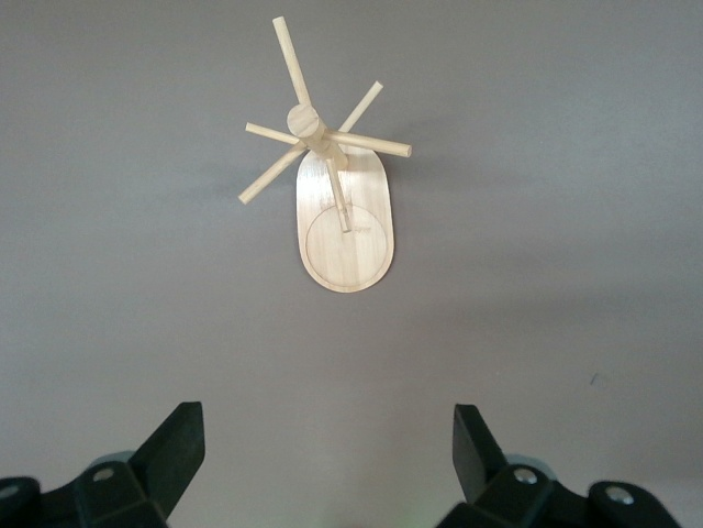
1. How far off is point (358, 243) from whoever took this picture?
About 62.1 centimeters.
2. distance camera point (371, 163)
About 60.5 centimeters.
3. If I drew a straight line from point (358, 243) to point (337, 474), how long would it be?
About 37.2 centimeters.
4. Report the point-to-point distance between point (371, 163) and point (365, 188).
About 3.7 centimeters.
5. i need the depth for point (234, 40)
About 59.7 centimeters.
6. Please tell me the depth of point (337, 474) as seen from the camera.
About 68.0 centimeters.
